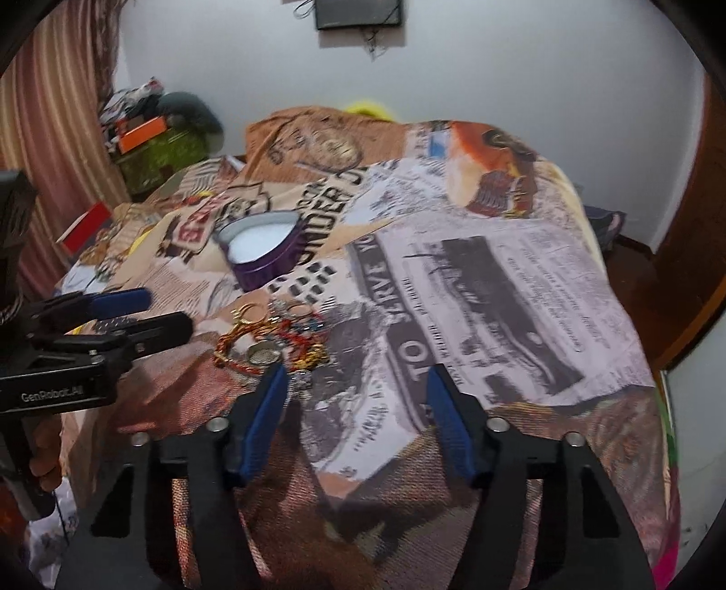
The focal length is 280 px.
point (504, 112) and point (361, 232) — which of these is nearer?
point (361, 232)

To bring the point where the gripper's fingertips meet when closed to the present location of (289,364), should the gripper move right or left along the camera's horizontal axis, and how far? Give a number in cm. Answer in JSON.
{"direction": "left", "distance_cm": 3.8}

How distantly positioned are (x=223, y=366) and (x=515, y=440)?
0.15 m

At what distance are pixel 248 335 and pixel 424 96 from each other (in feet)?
4.58

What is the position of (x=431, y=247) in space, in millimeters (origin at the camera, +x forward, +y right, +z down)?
(240, 69, -46)

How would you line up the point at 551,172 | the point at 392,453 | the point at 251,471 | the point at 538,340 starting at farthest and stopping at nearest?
the point at 551,172 > the point at 538,340 > the point at 392,453 > the point at 251,471

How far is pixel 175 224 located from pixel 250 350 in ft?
0.99

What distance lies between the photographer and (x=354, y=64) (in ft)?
3.27

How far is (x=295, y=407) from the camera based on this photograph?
0.429 feet

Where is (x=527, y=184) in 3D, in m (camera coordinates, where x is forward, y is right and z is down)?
(0.435, 0.337, -0.224)

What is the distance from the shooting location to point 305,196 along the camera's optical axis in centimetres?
37.0

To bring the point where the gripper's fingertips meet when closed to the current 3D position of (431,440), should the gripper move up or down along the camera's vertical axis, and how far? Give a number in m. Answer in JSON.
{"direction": "down", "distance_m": 0.026}

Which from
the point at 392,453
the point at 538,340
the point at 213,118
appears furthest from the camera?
the point at 213,118

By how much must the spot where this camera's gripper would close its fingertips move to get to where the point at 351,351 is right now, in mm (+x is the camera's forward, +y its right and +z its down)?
(32, -3, -7)

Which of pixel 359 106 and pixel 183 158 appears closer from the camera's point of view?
pixel 359 106

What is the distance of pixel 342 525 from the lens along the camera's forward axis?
0.08m

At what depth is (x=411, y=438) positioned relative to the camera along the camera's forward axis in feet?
0.37

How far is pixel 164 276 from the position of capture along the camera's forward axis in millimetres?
277

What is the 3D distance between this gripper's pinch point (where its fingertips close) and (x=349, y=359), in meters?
0.03

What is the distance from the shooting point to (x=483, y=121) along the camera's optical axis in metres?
1.07

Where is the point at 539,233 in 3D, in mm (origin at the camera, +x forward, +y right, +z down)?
(275, 222, -79)

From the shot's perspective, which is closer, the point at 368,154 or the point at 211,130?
the point at 368,154

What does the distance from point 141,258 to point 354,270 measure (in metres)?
0.37

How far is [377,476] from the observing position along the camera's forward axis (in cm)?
9.5

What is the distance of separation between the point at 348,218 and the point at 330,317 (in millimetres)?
185

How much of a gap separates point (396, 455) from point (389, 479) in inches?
0.48

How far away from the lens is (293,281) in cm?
21.1
